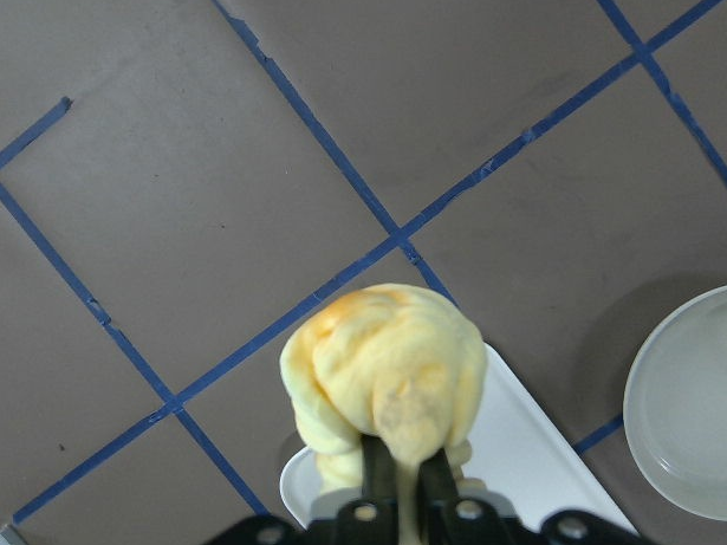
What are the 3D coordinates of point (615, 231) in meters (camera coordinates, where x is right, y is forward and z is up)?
(0.205, 0.447, 0.034)

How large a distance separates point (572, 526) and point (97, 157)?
0.45 m

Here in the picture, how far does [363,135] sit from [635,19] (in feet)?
0.75

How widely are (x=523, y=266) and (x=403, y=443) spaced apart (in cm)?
33.4

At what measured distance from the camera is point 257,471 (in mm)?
477

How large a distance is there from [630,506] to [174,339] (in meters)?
0.42

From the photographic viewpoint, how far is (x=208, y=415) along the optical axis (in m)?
0.47

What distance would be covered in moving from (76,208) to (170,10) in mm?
177

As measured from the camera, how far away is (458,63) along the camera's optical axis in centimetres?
43.3

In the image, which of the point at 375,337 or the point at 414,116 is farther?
the point at 414,116

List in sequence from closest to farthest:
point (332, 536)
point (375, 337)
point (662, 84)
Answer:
point (332, 536)
point (375, 337)
point (662, 84)

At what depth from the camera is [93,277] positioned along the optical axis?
1.501 ft

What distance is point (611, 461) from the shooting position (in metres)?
0.47

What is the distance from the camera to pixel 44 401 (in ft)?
1.55

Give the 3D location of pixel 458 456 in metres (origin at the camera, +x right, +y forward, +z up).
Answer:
(0.027, 0.156, -0.052)

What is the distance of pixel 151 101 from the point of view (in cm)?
43.9

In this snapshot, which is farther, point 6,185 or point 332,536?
point 6,185

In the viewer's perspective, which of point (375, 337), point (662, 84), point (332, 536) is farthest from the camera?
point (662, 84)

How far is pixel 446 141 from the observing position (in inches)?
17.34

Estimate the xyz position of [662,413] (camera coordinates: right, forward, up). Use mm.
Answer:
(250, 460, -118)

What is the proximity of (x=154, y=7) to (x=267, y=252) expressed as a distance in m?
0.21

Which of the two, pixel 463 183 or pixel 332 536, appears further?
pixel 463 183

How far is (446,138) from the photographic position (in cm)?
44.0
